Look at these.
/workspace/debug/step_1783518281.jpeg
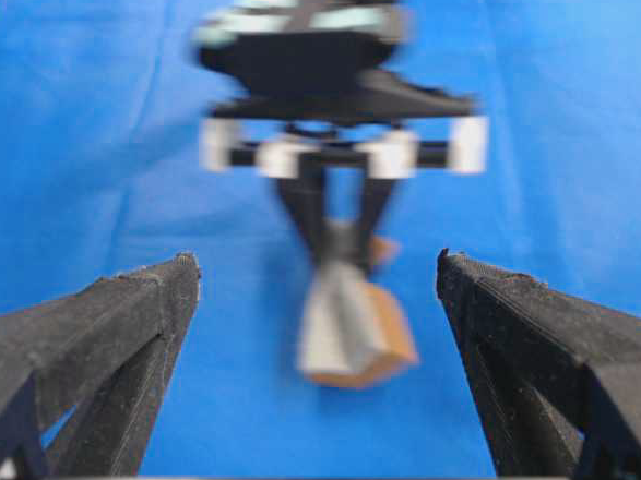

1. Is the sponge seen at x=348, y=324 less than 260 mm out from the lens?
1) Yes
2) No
2
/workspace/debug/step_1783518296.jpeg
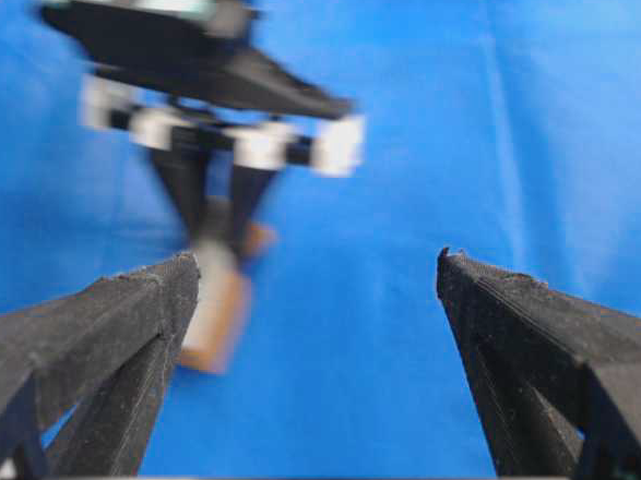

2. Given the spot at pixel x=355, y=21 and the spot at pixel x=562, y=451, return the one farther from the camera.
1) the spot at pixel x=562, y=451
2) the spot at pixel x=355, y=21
2
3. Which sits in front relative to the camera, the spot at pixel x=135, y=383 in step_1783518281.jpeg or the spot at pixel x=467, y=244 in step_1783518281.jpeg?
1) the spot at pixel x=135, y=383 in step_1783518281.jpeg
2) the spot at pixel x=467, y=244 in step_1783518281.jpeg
1
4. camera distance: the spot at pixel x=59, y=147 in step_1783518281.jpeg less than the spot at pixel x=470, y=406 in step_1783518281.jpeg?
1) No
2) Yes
1
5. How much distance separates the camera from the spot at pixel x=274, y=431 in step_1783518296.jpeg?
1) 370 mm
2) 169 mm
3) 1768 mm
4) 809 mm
1
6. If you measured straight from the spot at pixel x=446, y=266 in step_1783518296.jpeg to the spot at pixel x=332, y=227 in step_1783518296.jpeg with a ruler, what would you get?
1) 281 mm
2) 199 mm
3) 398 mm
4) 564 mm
1
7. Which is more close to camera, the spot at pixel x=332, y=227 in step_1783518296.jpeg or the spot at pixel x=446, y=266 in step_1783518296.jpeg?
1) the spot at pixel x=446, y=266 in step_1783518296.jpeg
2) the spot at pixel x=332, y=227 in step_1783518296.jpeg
1
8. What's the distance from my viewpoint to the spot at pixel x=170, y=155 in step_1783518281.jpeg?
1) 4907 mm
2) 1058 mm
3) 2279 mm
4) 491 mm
4
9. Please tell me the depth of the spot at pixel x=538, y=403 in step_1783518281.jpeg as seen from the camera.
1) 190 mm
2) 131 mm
2
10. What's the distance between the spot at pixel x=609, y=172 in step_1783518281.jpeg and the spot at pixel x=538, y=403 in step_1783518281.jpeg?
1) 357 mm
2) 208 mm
1
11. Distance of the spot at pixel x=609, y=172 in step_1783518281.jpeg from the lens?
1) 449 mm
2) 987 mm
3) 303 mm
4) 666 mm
1
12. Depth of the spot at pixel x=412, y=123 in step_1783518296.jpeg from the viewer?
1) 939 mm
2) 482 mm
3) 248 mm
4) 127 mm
2
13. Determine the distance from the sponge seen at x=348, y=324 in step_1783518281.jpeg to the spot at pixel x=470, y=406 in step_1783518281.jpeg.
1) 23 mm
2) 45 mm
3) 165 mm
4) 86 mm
4
